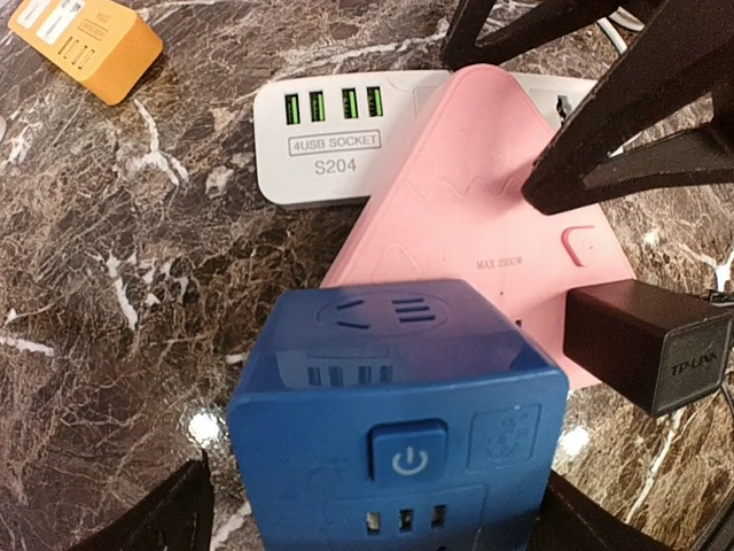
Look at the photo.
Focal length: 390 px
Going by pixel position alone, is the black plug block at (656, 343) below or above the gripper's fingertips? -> above
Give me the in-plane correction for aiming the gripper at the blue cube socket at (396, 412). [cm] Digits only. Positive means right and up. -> (+0.4, +4.2)
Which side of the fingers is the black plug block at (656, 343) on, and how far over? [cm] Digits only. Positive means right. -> +7.1
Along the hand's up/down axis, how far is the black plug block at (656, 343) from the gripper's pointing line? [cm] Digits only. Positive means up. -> +4.1
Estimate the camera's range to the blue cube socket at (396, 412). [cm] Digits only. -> 6.1
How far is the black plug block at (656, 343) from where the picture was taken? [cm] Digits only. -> 7.6
